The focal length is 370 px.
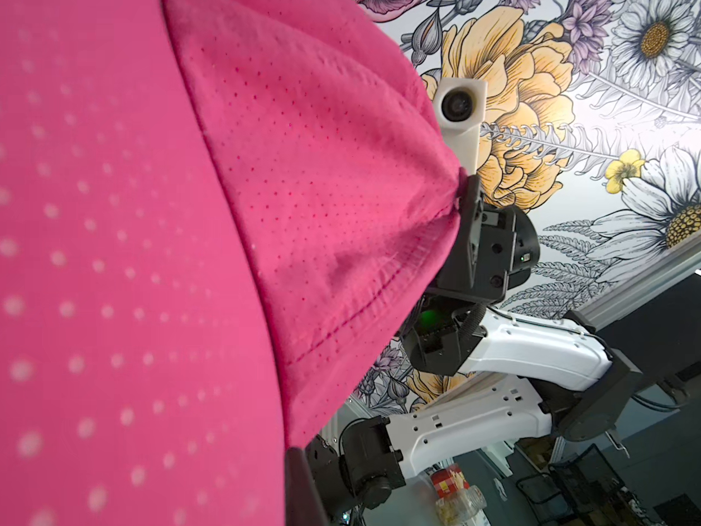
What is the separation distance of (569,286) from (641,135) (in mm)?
269

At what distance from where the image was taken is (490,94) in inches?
27.31

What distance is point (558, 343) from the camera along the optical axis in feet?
1.55

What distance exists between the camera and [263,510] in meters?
0.07

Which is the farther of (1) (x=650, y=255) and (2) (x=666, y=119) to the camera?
(1) (x=650, y=255)

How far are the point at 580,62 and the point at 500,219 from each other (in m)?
0.55

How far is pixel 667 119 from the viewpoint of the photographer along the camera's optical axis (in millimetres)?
727

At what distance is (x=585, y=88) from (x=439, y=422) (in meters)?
0.56

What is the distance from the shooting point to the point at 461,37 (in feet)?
2.16

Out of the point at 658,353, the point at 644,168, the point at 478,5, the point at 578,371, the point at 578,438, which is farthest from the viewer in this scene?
the point at 658,353

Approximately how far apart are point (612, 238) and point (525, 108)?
0.950 ft

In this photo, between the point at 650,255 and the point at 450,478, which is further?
the point at 450,478

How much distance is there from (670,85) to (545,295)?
1.219 ft

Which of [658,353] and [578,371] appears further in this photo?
[658,353]

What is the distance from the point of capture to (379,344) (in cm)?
12.2

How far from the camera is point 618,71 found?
69.5cm

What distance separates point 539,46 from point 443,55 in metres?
0.15

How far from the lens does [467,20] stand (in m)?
0.65

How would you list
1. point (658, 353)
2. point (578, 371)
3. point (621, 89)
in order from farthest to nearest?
point (658, 353)
point (621, 89)
point (578, 371)

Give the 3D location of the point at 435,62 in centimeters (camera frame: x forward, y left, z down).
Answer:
(66.8, -13.5, -31.8)

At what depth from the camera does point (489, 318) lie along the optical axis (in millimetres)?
435

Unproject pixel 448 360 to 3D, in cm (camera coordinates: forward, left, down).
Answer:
(38.9, -8.9, 8.8)

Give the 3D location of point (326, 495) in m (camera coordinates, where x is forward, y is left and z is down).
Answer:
(0.533, 0.039, 0.305)
